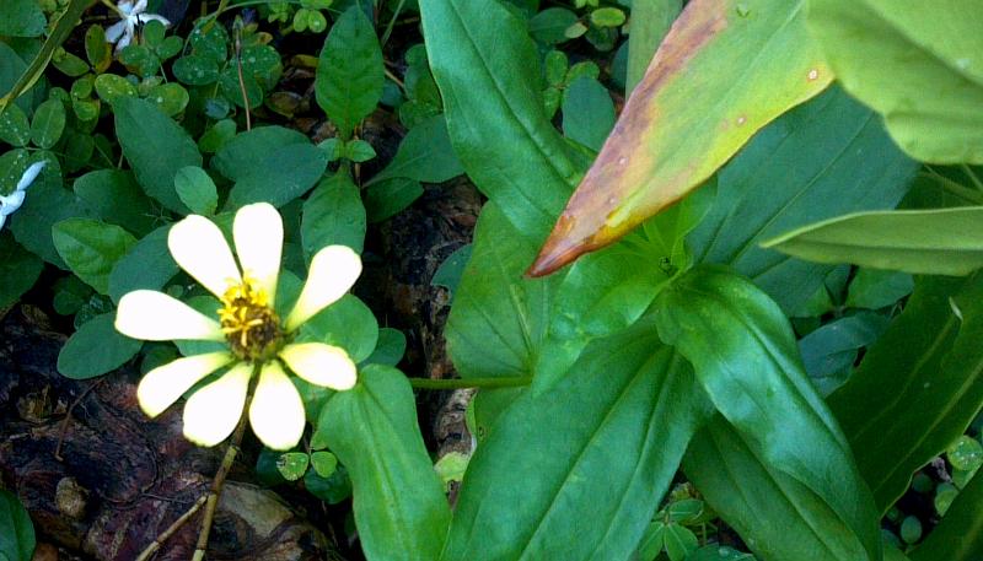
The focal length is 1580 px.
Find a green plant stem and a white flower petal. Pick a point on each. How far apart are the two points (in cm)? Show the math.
Green plant stem: at (471, 382), depth ≈ 28.4 cm
White flower petal: at (162, 318), depth ≈ 26.0 cm
Offset across the image ≈ 5.2 cm
Depth offset = 28.4 − 26.0 = 2.4 cm
Total distance = √(offset across the image² + depth offset²) = √(5.2² + 2.4²) = 5.7 cm
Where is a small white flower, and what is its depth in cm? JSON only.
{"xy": [241, 330], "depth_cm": 26.7}
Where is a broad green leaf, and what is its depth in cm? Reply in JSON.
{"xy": [800, 190], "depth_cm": 29.2}
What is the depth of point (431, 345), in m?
0.37
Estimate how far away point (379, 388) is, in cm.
26.7
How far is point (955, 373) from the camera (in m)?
0.30
